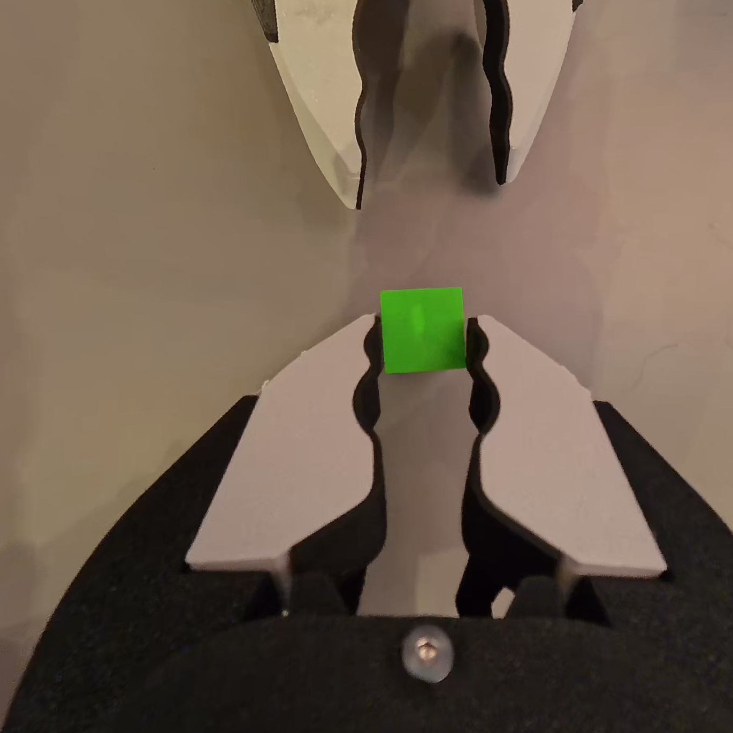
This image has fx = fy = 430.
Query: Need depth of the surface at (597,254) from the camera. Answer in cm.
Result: 17.0 cm.
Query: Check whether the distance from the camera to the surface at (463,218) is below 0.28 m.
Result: Yep.
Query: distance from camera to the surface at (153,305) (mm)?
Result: 194 mm.
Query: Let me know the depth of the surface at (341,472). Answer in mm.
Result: 77 mm.
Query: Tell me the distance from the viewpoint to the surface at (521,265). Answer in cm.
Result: 17.4 cm.
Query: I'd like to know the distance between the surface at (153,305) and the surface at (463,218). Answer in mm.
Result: 135 mm.
